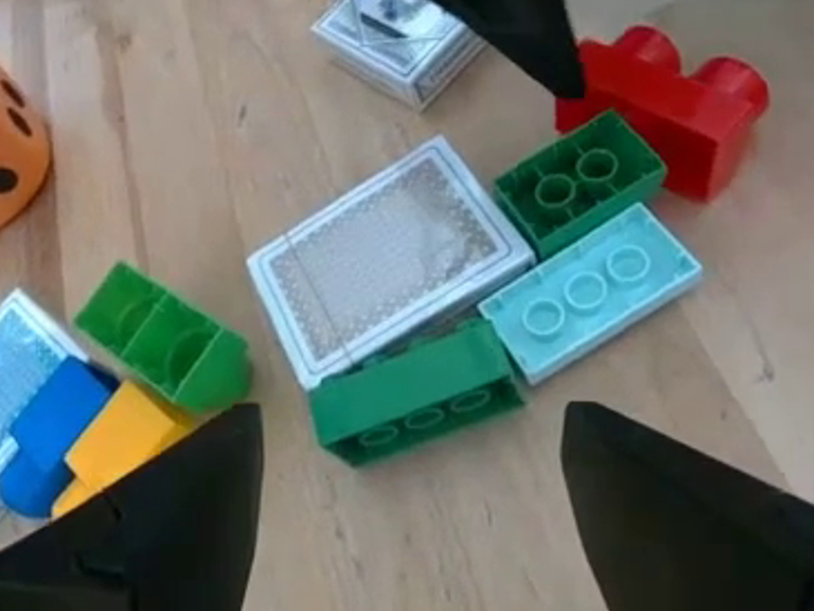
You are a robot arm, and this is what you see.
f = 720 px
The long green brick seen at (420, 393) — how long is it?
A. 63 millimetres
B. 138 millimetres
A

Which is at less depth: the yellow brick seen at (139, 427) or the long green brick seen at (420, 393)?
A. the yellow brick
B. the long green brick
B

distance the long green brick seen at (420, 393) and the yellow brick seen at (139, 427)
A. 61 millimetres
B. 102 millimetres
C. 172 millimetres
B

